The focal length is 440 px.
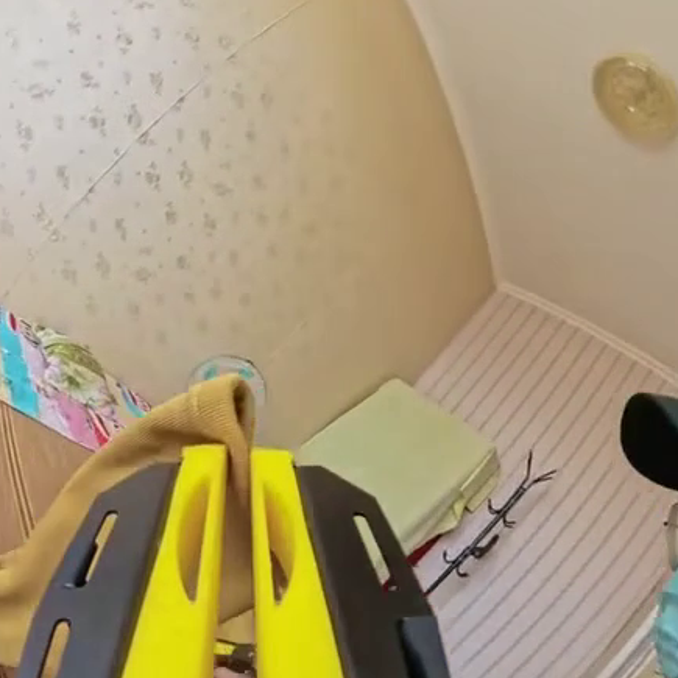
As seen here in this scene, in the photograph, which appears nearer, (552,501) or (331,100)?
(331,100)

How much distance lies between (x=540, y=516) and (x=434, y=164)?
92.01 inches

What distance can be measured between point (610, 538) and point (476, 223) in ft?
7.69

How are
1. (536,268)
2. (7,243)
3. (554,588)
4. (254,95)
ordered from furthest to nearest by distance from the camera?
(536,268) → (554,588) → (254,95) → (7,243)

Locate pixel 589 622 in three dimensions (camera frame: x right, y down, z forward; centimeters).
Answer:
(170.4, 161.7, 219.9)

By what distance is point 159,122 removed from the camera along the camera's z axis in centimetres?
158.6

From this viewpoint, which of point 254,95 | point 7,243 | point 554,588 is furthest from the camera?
point 554,588

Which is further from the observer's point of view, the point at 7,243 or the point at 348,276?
the point at 348,276

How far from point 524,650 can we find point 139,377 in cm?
278.7

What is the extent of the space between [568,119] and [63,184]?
7.991 feet

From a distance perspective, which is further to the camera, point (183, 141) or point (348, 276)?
point (348, 276)

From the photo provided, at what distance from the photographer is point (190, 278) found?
193.3cm

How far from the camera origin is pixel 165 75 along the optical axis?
1533mm

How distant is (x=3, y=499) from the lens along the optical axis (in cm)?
56.5

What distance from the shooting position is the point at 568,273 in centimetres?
314.1

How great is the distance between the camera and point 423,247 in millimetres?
2962

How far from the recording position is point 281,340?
2.45 m

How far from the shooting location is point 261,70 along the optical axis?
1.78 meters

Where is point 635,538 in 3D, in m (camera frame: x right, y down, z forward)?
(2.048, 1.140, 2.425)

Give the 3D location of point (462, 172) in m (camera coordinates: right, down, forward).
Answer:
(0.848, -1.141, 2.939)

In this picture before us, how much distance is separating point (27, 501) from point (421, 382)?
318.9 centimetres

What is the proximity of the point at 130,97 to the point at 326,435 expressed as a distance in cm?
231.2

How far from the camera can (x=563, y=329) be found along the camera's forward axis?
3465mm
